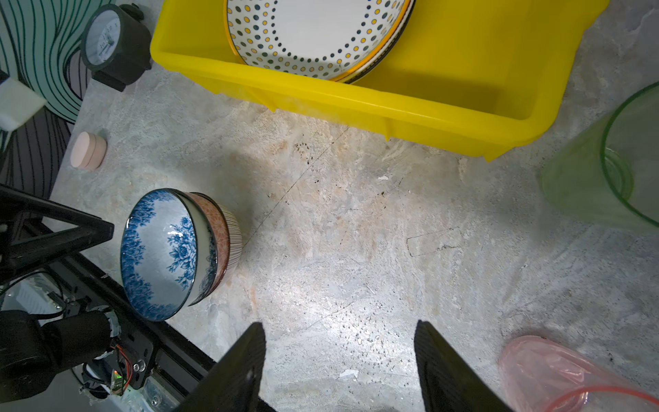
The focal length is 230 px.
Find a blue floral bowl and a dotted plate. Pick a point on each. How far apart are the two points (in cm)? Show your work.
Blue floral bowl: pixel (165, 230), depth ≈ 27.0 cm
Dotted plate: pixel (323, 39), depth ≈ 25.7 cm
Offset in the image plane ≈ 27.2 cm
Depth offset = 27.0 - 25.7 = 1.3 cm
Straight-line distance = sqrt(offset in the image plane^2 + depth offset^2) = sqrt(27.2^2 + 1.3^2) = 27.2 cm
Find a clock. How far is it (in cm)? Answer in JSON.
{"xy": [115, 53], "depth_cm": 35.2}
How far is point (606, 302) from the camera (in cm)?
19.7
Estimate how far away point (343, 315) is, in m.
0.26
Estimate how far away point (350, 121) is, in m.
0.25
